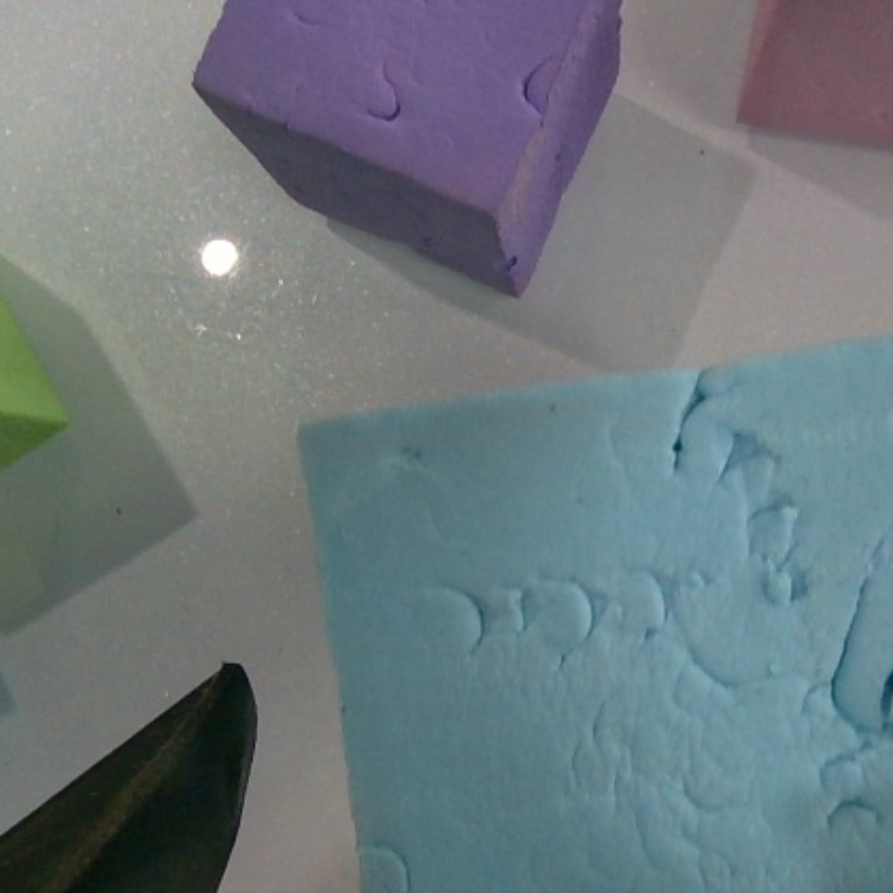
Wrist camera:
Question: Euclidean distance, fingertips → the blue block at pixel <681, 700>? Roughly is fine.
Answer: 3 cm

